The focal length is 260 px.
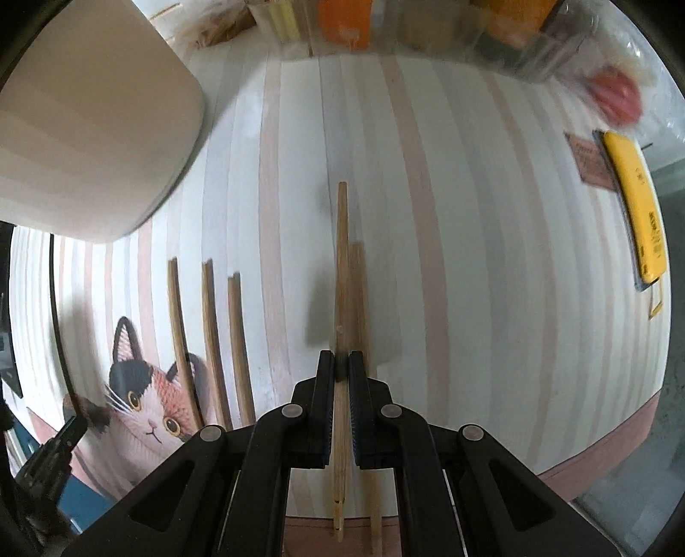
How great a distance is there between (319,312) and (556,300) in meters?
0.15

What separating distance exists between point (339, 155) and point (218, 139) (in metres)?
0.08

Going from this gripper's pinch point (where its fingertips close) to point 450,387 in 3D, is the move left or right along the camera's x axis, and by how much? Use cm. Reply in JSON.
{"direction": "right", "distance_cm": 6.1}

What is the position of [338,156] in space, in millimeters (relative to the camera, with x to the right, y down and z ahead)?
(-2, -77, 137)

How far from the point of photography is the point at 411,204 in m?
0.13

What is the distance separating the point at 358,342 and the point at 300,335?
32 mm

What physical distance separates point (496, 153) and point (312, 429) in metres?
0.18

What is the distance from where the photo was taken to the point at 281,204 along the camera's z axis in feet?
0.46

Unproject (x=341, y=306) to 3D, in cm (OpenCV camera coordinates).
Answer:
(-0.1, 0.7, 12.9)

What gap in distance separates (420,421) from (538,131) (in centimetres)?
21.2

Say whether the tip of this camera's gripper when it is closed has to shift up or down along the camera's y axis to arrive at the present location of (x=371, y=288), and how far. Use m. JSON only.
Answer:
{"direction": "up", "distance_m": 0.038}

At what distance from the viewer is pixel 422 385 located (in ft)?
0.45

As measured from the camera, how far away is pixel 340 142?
0.446 feet

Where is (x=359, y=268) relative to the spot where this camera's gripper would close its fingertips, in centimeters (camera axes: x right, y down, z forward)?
(0.8, -4.9, 0.9)

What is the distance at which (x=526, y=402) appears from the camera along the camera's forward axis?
0.13 metres

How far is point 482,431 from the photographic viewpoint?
60 millimetres

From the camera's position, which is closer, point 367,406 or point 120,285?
point 367,406

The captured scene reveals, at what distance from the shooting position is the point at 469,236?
0.13 meters

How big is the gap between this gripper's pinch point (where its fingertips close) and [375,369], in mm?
21

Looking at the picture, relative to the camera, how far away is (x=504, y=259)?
0.428 ft

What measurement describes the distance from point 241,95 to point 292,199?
9.8cm

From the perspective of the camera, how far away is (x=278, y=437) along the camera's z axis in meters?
0.06

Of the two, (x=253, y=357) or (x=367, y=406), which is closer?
(x=367, y=406)

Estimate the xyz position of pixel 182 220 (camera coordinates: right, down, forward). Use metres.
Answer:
(-0.103, -0.046, 0.143)

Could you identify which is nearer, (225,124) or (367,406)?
(367,406)
